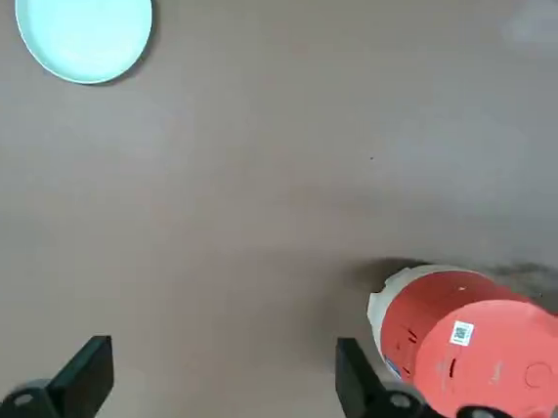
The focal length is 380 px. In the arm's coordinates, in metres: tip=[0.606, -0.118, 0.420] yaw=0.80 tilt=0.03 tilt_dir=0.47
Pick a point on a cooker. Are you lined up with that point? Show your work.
Cooker: pixel (465, 343)
Spot straight below the gripper: (239, 215)
Offset right in the picture ≈ 0.251 m
Offset up in the picture ≈ -0.122 m
Picture right, in the arm's axes = (cos(yaw), sin(yaw)) = (cos(0.80), sin(0.80)) = (0.697, 0.717)
Picture up, in the arm's axes = (-sin(yaw), cos(yaw)) = (-0.717, 0.697)
Move = offset right · picture right + offset up · picture up = 0.251 · (0.697, 0.717) + (-0.122) · (-0.717, 0.697) = (0.262, 0.095) m
Target = tip + move = (0.606, -0.118) + (0.262, 0.095) = (0.868, -0.023) m
Length of the move = √(0.262² + 0.095²) = 0.279 m
Lined up (within 0.02 m)? 0.279 ≥ 0.02, so no
